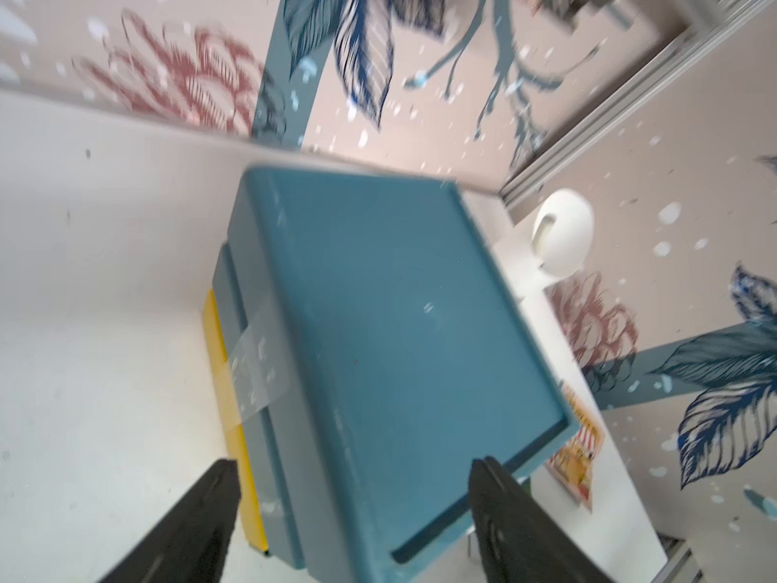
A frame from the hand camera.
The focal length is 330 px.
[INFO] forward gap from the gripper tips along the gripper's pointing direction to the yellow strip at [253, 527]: 9.0 centimeters
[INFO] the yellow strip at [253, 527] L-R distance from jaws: Left by 8.3 centimeters
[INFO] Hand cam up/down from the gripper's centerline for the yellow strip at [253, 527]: Down
